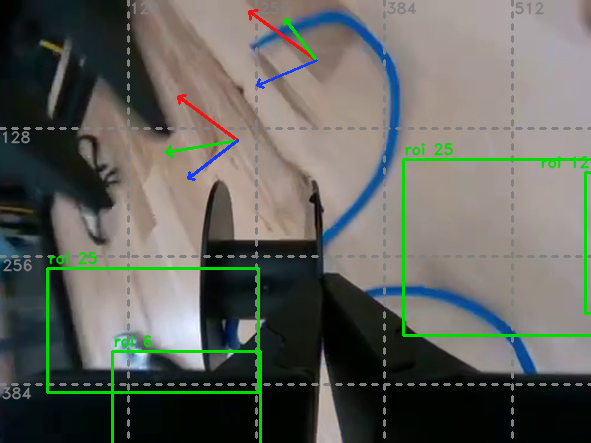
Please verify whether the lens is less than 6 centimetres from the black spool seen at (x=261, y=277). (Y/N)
N

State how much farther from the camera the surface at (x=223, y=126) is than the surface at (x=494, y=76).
about 14.8 centimetres

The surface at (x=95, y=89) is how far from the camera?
about 55.5 centimetres

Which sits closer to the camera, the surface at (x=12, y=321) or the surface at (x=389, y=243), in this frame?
the surface at (x=389, y=243)

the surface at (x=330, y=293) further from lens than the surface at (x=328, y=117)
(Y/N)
N

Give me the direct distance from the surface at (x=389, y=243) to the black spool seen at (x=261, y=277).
about 11.7 centimetres

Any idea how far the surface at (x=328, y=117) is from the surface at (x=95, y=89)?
about 44.5 centimetres

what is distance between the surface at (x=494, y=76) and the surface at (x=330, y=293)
about 15.3 centimetres

